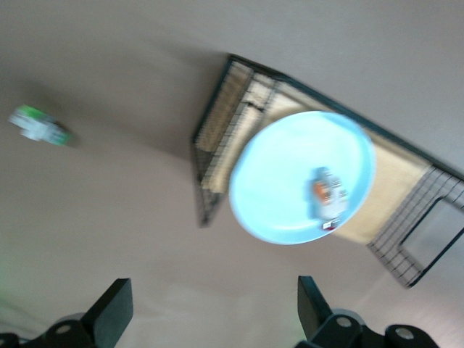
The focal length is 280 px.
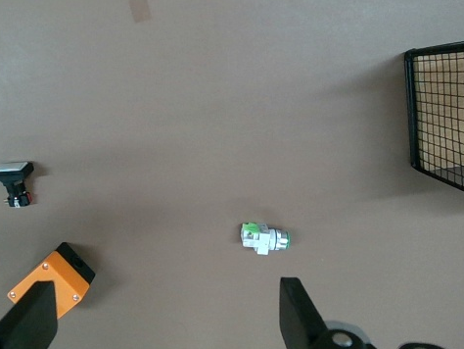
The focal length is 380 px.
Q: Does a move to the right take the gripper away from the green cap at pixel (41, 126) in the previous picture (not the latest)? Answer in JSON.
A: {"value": true}
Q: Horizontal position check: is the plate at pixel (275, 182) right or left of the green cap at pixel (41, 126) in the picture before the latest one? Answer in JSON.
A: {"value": "right"}
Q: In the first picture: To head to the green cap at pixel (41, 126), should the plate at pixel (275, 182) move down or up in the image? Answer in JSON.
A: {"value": "up"}
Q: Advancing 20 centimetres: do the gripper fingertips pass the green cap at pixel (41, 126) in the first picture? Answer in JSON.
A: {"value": false}
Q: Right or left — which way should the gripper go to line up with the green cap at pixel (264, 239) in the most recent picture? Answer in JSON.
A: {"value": "right"}
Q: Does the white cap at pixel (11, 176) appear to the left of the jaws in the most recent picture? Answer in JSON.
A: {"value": true}
